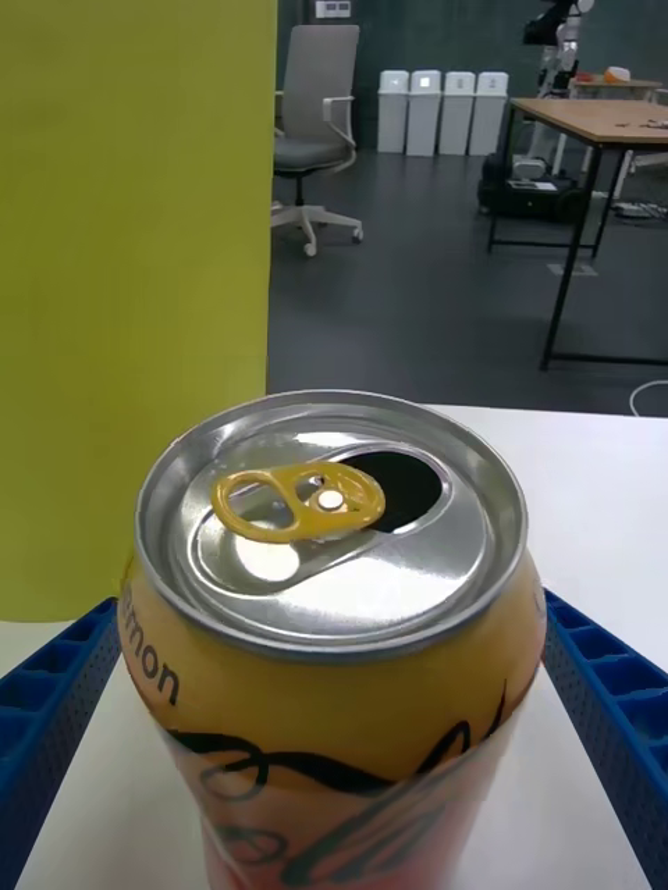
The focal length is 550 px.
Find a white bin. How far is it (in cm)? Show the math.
Pixel: (425, 91)
Opposite edges: (421, 156), (426, 71)
Apparent span = sqrt((426 - 421)^2 + (156 - 71)^2) = 85 px
True span: about 67.1 cm
Distance from the camera = focal length * true span / apparent span = 550 * 67.1 / 85 = 434.2 cm
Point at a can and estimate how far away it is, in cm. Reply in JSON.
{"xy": [302, 687], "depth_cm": 6.0}
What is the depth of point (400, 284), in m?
2.446
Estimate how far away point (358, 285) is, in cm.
242.5
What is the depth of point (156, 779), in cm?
15.6
